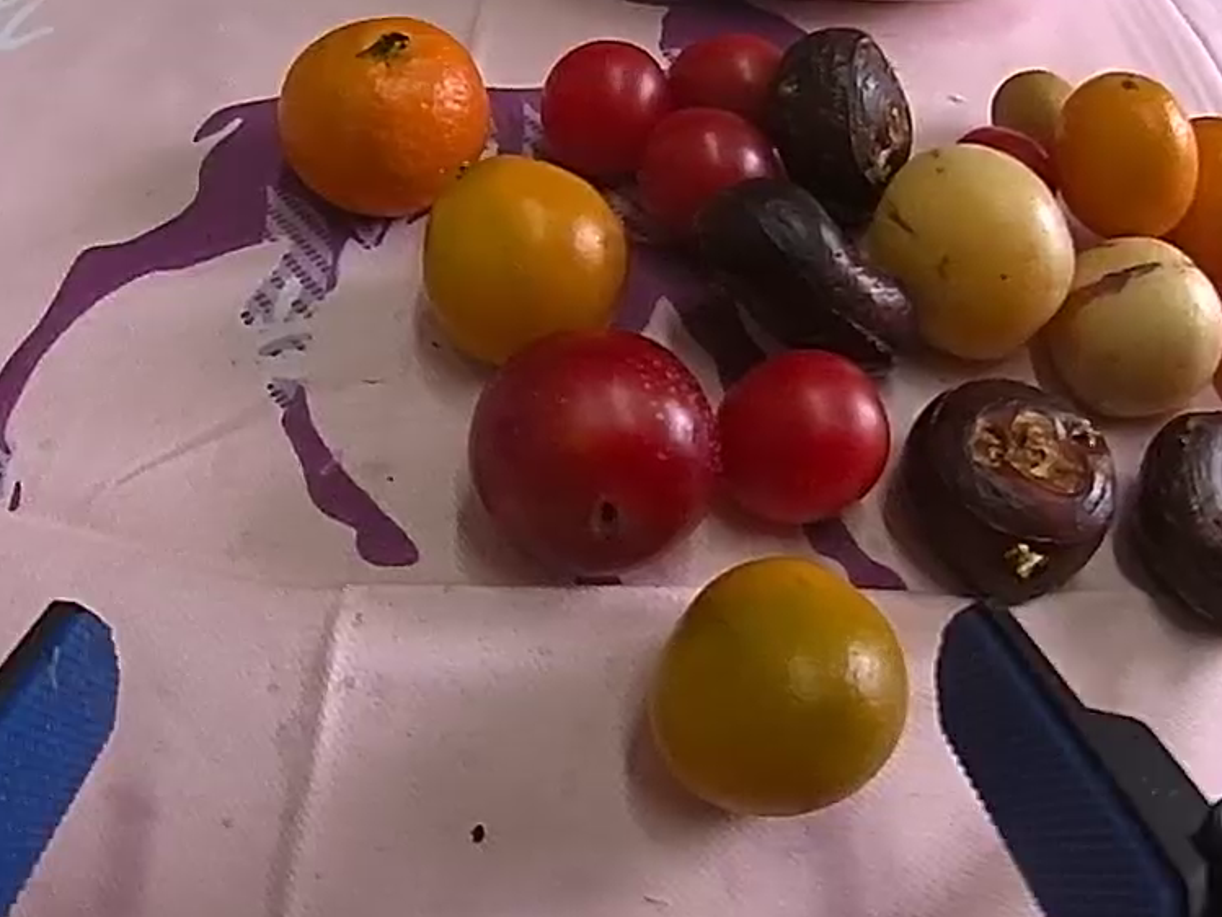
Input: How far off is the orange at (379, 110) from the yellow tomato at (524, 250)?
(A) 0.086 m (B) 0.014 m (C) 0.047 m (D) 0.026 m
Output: C
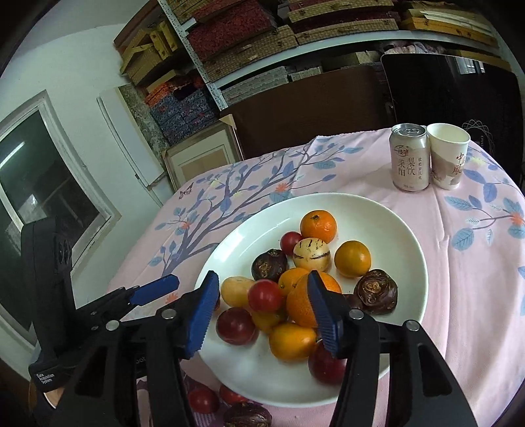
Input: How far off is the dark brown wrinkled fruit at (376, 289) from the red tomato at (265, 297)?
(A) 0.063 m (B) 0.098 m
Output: B
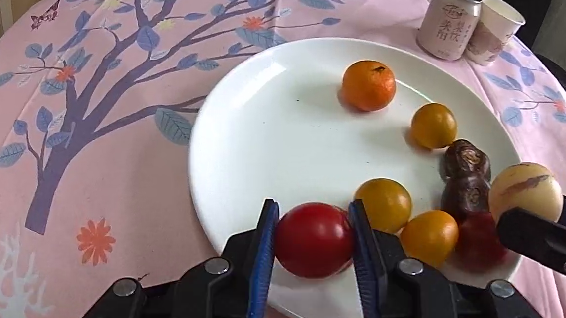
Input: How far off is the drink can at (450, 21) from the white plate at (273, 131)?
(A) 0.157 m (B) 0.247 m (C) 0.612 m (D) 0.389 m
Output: B
